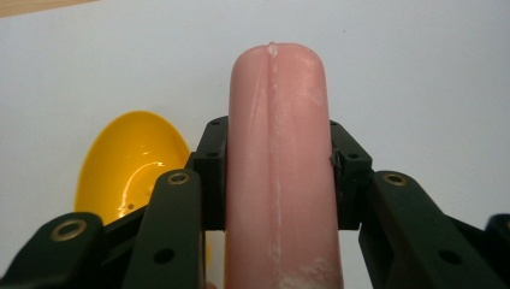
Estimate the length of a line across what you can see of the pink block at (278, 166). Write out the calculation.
Real size: about 3.2 cm
Edges: (227, 166), (331, 166)
Size in the image = 331 - 227 = 104 px
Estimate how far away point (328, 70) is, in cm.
27.9
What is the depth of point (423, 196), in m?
0.069
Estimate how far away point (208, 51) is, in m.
0.271
